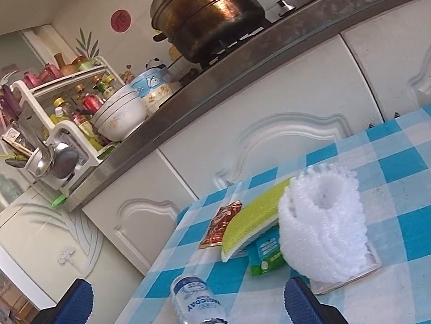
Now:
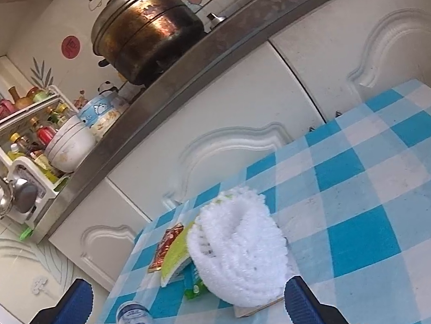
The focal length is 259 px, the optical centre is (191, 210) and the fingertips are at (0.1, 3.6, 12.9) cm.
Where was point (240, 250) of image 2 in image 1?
[339, 220]
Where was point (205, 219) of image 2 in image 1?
[297, 189]
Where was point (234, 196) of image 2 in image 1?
[323, 171]
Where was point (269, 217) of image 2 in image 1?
[359, 194]
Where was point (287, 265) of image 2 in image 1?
[366, 245]
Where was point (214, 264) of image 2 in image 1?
[315, 231]
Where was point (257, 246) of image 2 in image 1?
[355, 218]
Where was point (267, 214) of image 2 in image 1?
[358, 191]
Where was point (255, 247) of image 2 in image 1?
[353, 219]
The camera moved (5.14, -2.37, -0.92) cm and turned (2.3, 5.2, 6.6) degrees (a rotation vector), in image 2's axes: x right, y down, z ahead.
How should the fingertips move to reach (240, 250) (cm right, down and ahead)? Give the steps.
Match in image 1: (339, 220)
Lens distortion: too large to triangulate
Depth by eye: about 16.8 cm
Right of the camera = (x - centre x) * depth / focal length = (240 - 191) * 16.8 / 259 = 3.2 cm
Down from the camera = (y - centre y) * depth / focal length = (250 - 210) * 16.8 / 259 = 2.6 cm
Offset = (right, down, depth) - fingertips = (3.2, 2.6, 16.8) - (0.1, 3.6, 12.9) = (3.1, -1.0, 3.9) cm
Between the fingers? no
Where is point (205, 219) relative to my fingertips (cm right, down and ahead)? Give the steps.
Match in image 1: (297, 189)
Lens distortion: too large to triangulate
Depth by eye: about 19.0 cm
Right of the camera = (x - centre x) * depth / focal length = (205 - 191) * 19.0 / 259 = 1.0 cm
Down from the camera = (y - centre y) * depth / focal length = (219 - 210) * 19.0 / 259 = 0.7 cm
Offset = (right, down, depth) - fingertips = (1.0, 0.7, 19.0) - (0.1, 3.6, 12.9) = (0.9, -2.9, 6.1) cm
Between the fingers? no
